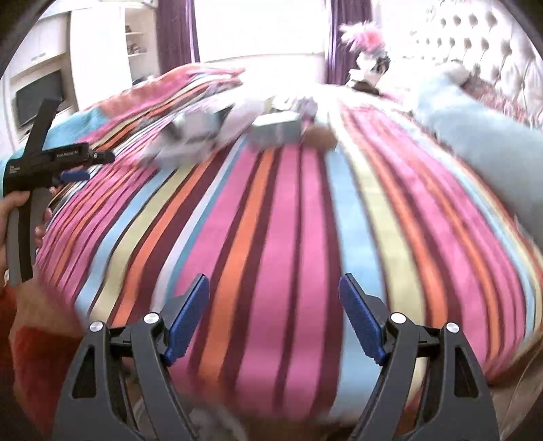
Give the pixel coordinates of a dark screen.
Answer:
(39, 97)

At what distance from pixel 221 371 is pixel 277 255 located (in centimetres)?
10.1

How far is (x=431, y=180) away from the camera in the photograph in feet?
0.834

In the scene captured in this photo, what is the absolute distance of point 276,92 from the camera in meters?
0.878

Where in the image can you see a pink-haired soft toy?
(368, 51)

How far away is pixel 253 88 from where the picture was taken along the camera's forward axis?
1.053 m

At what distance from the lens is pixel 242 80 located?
1336mm

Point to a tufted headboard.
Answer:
(475, 44)

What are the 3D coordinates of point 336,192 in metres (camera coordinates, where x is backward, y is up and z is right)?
(-0.232, 0.036, 0.070)

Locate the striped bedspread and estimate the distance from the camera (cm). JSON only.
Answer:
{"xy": [278, 237], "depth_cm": 18.6}

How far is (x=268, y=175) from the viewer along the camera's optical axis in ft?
0.876

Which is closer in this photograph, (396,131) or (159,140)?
(159,140)

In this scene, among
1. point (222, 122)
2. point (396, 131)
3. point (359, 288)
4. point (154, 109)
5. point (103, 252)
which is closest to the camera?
point (359, 288)

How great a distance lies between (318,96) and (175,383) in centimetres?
98.3

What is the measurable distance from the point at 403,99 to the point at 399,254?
1.033 meters

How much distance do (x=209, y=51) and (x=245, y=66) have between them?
1.921 feet

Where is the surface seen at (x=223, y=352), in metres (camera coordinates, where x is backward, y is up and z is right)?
(-0.119, -0.086, -0.035)

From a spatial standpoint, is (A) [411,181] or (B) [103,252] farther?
(A) [411,181]

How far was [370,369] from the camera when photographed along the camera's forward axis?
0.103 m

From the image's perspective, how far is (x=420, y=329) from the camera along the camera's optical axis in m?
0.065

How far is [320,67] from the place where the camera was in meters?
2.043
